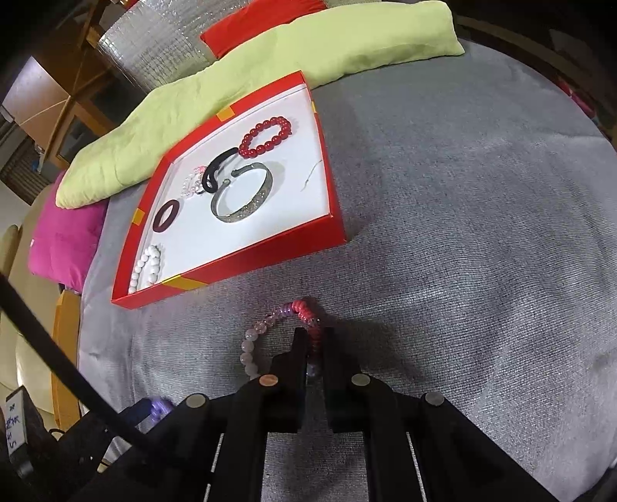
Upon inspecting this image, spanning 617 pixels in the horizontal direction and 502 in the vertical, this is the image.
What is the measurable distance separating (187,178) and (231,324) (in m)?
0.22

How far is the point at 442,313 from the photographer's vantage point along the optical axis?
4.13 inches

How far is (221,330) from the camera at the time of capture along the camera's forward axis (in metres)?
0.15

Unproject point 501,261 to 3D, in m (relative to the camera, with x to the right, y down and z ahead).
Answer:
(0.105, -0.006, 0.101)

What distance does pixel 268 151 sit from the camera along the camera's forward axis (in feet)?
0.69

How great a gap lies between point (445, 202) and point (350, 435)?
5.70 inches

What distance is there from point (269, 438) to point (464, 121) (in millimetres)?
287

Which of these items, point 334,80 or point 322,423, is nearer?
point 322,423

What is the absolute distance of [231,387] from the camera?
135 mm

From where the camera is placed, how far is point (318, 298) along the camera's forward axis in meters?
0.14

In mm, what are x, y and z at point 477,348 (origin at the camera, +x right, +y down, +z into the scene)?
(81, 38, 92)

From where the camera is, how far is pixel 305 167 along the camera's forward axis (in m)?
0.18

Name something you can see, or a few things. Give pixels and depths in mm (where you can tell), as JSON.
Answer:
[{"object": "white floor", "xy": [283, 193], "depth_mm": 178}, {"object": "magenta pillow", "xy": [66, 239]}, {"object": "wooden-framed panel", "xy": [66, 348]}]

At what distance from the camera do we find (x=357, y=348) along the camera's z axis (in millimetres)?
116

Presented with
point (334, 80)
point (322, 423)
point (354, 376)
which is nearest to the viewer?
point (354, 376)

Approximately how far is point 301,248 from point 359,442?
0.12 m

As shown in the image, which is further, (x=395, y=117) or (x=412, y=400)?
(x=395, y=117)

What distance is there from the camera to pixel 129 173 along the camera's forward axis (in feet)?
1.03
